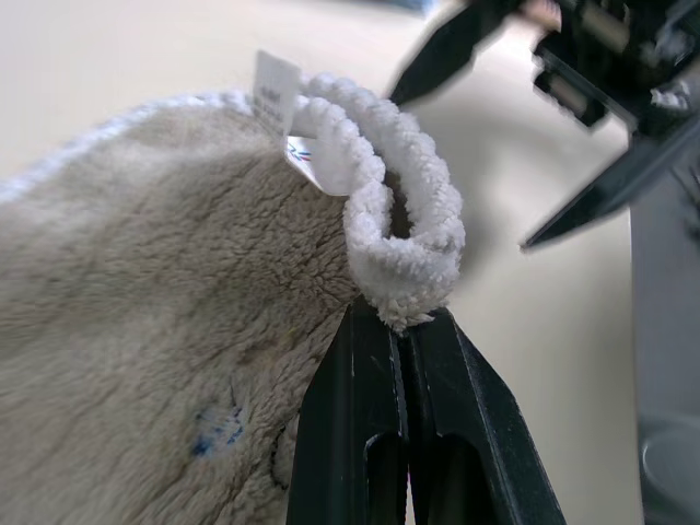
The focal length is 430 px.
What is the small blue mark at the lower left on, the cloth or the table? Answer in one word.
Cloth
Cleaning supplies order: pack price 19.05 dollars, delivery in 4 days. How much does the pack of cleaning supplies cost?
19.05 dollars
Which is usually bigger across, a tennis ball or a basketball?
A basketball is bigger across than a tennis ball.
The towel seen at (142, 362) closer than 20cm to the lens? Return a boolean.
true
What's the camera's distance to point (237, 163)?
approximately 11.3cm
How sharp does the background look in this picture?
Blurry and out of focus
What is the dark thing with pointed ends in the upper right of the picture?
It looks like another black robotic gripper with its jaws open.
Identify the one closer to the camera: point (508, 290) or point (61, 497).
point (61, 497)
